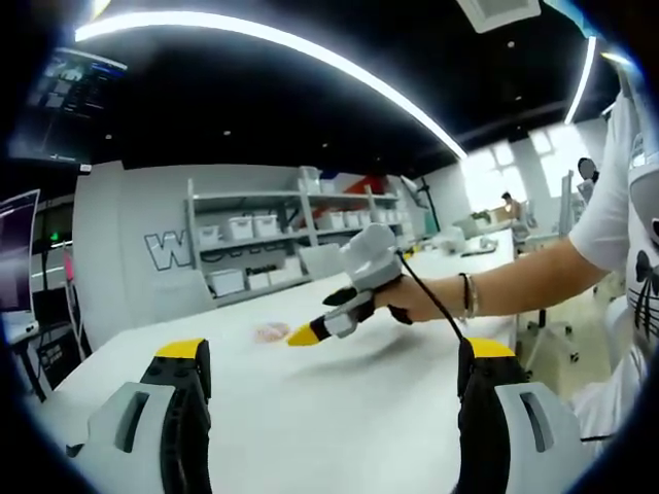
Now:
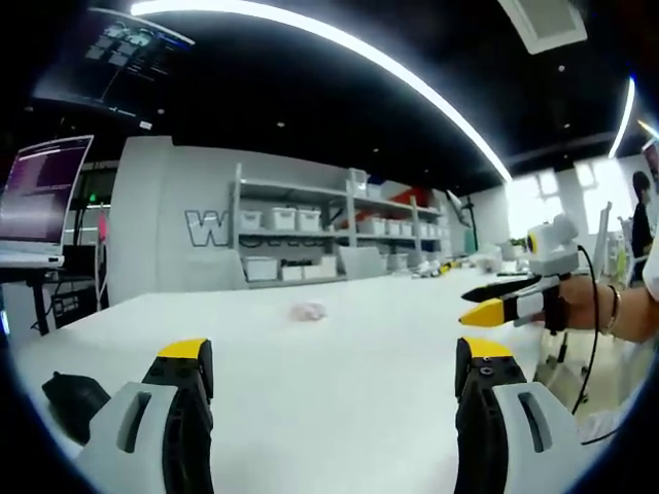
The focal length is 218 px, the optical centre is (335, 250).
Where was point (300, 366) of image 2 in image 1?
[247, 388]
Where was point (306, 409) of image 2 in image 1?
[247, 427]
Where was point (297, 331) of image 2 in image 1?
[250, 351]
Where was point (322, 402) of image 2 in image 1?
[261, 420]
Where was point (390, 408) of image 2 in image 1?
[316, 423]
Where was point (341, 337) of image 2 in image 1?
[288, 352]
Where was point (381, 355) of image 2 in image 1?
[319, 369]
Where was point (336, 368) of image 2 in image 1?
[277, 387]
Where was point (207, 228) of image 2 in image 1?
[168, 250]
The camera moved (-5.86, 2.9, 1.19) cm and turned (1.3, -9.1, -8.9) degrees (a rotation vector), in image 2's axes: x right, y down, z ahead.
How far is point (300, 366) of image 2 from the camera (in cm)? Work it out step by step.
Same point in image 1: (247, 388)
Lens distortion: too large to triangulate
Depth ≈ 21.1 cm
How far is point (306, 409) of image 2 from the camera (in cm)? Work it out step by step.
Same point in image 1: (247, 427)
Lens distortion: too large to triangulate
Depth ≈ 13.3 cm
